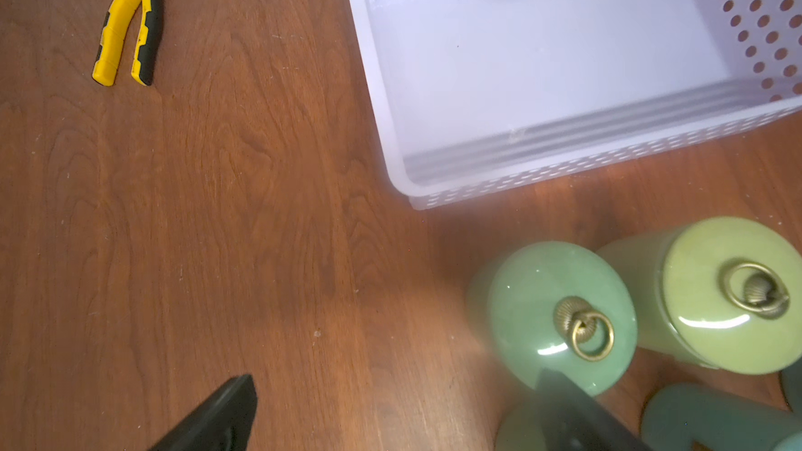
Camera frame question: should the TCP go up or down to point at the basket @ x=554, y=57? Reply in plain English. Up, as the camera sees it.
How far ahead of the fingertips, along the gripper's axis, is the basket? Reply in plain English. 258 mm from the fingertips.
Project the fingertip-to-green canister @ x=720, y=283 vector onto the approach axis: how long is it? Reply in plain English. Roughly 63 mm.
Tell me the sideways distance I'd have to cover to line up with the green canister @ x=720, y=283. Reply in plain English. Close to 169 mm right.
Relative to my fingertips, how far to the side is the basket? Reply in plain English. Probably 149 mm right.
